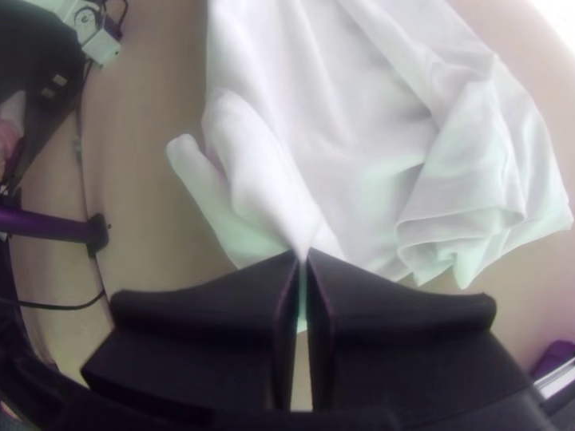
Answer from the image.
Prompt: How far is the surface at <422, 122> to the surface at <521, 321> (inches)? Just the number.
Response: 8.8

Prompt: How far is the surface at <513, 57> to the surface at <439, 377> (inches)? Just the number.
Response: 14.5

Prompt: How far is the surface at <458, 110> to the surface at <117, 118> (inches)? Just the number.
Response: 16.0

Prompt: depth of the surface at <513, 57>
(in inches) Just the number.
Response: 8.0

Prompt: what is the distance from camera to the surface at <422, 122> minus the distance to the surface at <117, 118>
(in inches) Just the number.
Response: -4.5

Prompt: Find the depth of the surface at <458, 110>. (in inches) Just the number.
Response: 6.2

